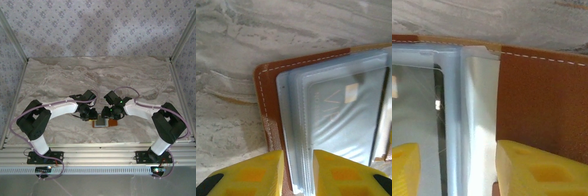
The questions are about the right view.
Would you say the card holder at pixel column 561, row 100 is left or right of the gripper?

right

